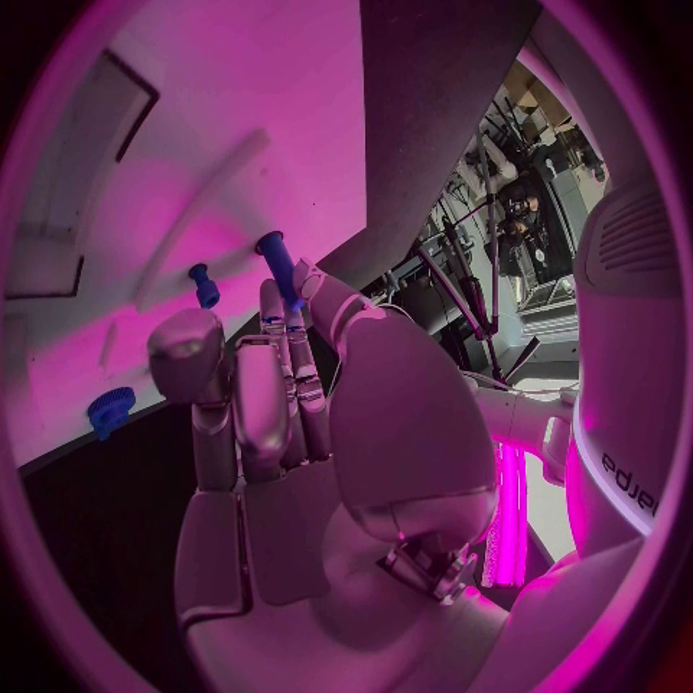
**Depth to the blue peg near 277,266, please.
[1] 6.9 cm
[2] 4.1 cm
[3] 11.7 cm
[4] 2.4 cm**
3

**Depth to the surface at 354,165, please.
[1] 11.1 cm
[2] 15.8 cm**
1

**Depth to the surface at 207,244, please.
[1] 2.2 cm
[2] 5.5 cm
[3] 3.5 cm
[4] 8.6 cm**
4

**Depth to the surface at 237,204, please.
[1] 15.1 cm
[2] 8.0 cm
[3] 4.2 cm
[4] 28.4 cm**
2

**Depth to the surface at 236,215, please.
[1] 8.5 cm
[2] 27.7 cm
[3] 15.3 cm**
1

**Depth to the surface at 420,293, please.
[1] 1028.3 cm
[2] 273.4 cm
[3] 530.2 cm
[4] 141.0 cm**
4

